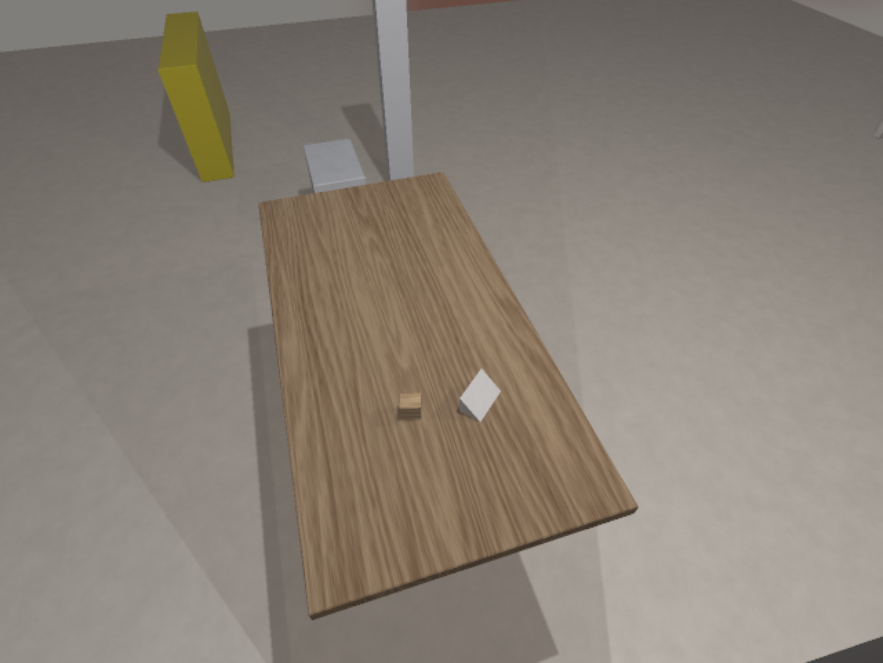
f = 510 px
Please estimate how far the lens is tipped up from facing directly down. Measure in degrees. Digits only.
42
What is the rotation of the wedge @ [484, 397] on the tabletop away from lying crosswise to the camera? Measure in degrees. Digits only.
58
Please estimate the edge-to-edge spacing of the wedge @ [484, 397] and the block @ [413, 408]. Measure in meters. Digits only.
0.069
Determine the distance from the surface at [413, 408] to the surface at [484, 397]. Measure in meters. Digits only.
0.137
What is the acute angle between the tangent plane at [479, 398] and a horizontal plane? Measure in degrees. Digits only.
42
